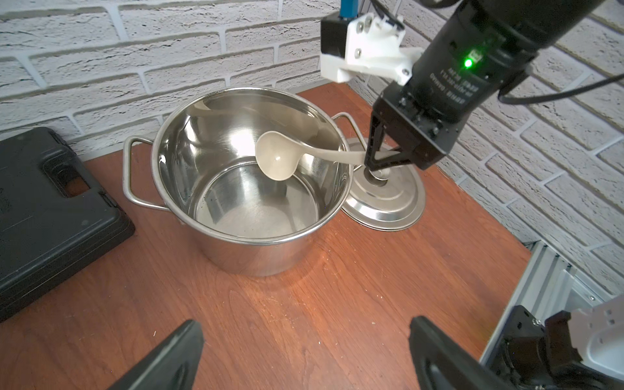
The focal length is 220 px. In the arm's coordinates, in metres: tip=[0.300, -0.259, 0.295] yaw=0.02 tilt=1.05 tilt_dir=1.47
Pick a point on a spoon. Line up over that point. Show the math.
Spoon: at (280, 150)
Where the gripper would land: (268, 342)
Offset right in the picture ≈ -0.010 m (measured parallel to the ground, though from here the point appears right of the landing spot)
Offset up in the picture ≈ 0.245 m
Picture right, in the arm's axes = (cos(yaw), sin(yaw)) = (cos(0.02), sin(0.02)) = (1.000, 0.020)
Picture up, in the arm's axes = (-sin(yaw), cos(yaw)) = (-0.020, 1.000)
Move = offset right × picture right + offset up × picture up = -0.010 × (1.000, 0.020) + 0.245 × (-0.020, 1.000) = (-0.015, 0.245) m
Goal = tip + move = (0.300, -0.259) + (-0.015, 0.245) = (0.285, -0.014) m
Length of the move = √((-0.015)² + 0.245²) = 0.245 m
Lined up before the move (within 0.02 m)? 0.245 ≥ 0.02, so no
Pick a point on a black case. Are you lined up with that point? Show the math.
Black case: at (61, 225)
Where the gripper would land: (268, 342)
Offset right in the picture ≈ -0.297 m
Offset up in the picture ≈ 0.128 m
Picture right, in the arm's axes = (cos(yaw), sin(yaw)) = (cos(0.02), sin(0.02)) = (1.000, 0.020)
Picture up, in the arm's axes = (-sin(yaw), cos(yaw)) = (-0.020, 1.000)
Move = offset right × picture right + offset up × picture up = -0.297 × (1.000, 0.020) + 0.128 × (-0.020, 1.000) = (-0.300, 0.122) m
Goal = tip + move = (0.300, -0.259) + (-0.300, 0.122) = (0.000, -0.137) m
Length of the move = √((-0.300)² + 0.122²) = 0.324 m
Lined up (within 0.02 m)? 0.324 ≥ 0.02, so no
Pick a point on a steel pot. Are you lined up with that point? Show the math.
Steel pot: at (252, 218)
Where the gripper would land: (268, 342)
Offset right in the picture ≈ -0.047 m
Offset up in the picture ≈ 0.189 m
Picture right, in the arm's axes = (cos(yaw), sin(yaw)) = (cos(0.02), sin(0.02)) = (1.000, 0.020)
Picture up, in the arm's axes = (-sin(yaw), cos(yaw)) = (-0.020, 1.000)
Move = offset right × picture right + offset up × picture up = -0.047 × (1.000, 0.020) + 0.189 × (-0.020, 1.000) = (-0.051, 0.188) m
Goal = tip + move = (0.300, -0.259) + (-0.051, 0.188) = (0.249, -0.071) m
Length of the move = √((-0.051)² + 0.188²) = 0.195 m
Lined up (within 0.02 m)? 0.195 ≥ 0.02, so no
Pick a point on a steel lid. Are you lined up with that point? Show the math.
Steel lid: at (384, 205)
Where the gripper would land: (268, 342)
Offset right in the picture ≈ 0.233 m
Offset up in the picture ≈ 0.243 m
Picture right, in the arm's axes = (cos(yaw), sin(yaw)) = (cos(0.02), sin(0.02)) = (1.000, 0.020)
Picture up, in the arm's axes = (-sin(yaw), cos(yaw)) = (-0.020, 1.000)
Move = offset right × picture right + offset up × picture up = 0.233 × (1.000, 0.020) + 0.243 × (-0.020, 1.000) = (0.228, 0.248) m
Goal = tip + move = (0.300, -0.259) + (0.228, 0.248) = (0.528, -0.011) m
Length of the move = √(0.228² + 0.248²) = 0.337 m
Lined up (within 0.02 m)? 0.337 ≥ 0.02, so no
